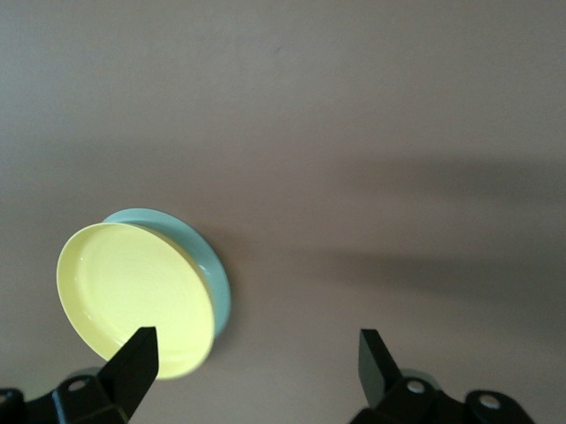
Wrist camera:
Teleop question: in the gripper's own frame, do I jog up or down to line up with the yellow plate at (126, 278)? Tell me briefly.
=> Move the gripper down.
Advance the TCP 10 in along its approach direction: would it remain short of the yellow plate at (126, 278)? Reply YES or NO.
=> NO
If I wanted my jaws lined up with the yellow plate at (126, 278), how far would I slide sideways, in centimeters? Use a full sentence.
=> The side offset from the fingertips to the yellow plate at (126, 278) works out to 15.6 cm left.
